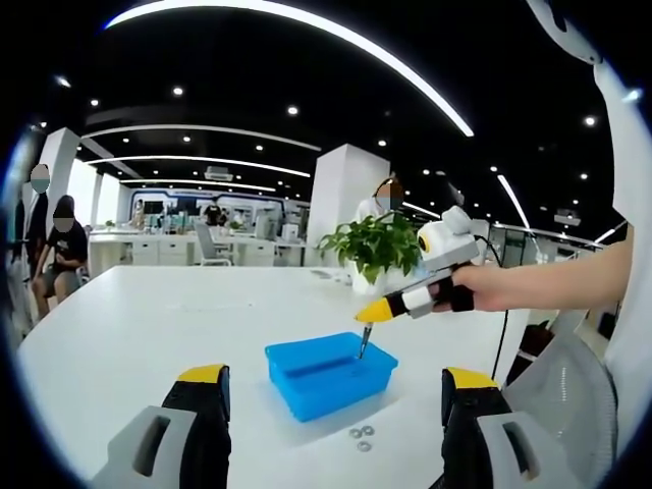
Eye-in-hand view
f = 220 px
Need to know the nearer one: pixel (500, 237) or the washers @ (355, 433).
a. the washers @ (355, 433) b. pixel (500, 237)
a
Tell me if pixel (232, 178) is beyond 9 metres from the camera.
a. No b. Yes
a
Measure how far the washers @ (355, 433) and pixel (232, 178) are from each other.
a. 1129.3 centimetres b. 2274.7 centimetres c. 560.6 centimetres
c
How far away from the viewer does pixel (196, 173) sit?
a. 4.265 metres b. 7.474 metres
a
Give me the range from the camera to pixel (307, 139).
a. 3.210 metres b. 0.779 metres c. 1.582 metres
a
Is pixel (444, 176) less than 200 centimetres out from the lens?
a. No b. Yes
a
